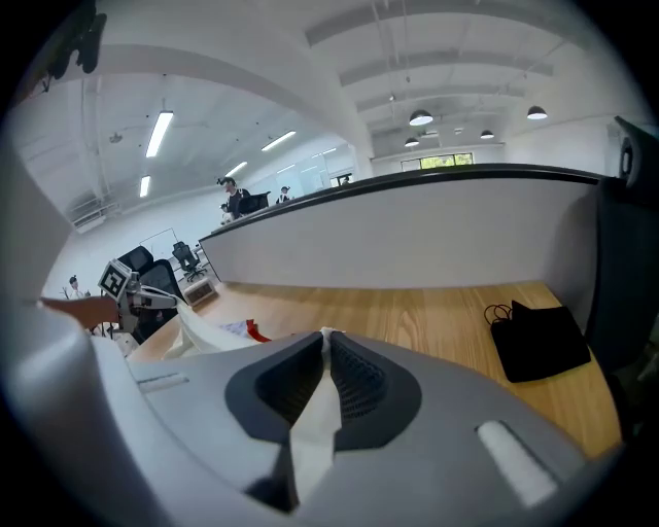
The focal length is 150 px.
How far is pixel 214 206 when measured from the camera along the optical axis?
5.033 metres

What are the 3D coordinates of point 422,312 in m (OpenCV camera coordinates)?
(0.186, 0.108, 0.275)

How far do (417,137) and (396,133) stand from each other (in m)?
0.748

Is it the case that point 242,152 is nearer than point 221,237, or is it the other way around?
point 221,237

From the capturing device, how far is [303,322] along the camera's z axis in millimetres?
340

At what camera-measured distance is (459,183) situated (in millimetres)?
216

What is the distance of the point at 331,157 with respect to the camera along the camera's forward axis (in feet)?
15.069

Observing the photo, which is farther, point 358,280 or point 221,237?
point 221,237

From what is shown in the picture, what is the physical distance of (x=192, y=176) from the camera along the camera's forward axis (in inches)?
160.10

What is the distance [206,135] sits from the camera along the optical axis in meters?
2.827

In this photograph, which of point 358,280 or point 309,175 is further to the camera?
point 309,175

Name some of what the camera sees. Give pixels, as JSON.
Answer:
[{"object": "black pouch", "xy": [540, 340]}]

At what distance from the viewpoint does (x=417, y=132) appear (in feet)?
13.561

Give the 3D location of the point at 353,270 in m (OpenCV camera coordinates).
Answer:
(0.062, 0.030, 0.386)

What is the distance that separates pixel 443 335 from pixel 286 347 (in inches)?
10.59

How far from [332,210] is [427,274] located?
0.846ft

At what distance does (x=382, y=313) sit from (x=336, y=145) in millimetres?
5210

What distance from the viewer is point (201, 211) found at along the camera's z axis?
4.609 meters
